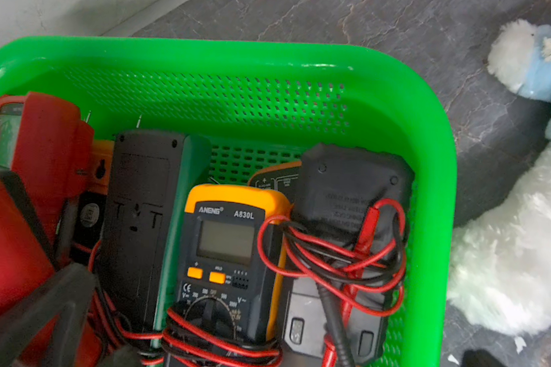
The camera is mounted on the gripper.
In image coordinates where x increases rightward, what sign, positive or negative, does the horizontal displacement from the yellow multimeter at (229, 288) to the red-cased meter at (40, 136) have?
A: negative
B: positive

A

Viewing this image upside down (turned, not mirrored), which side of the red-cased meter at (40, 136) is the yellow multimeter at (229, 288) on, right or left?
A: right
B: left

B

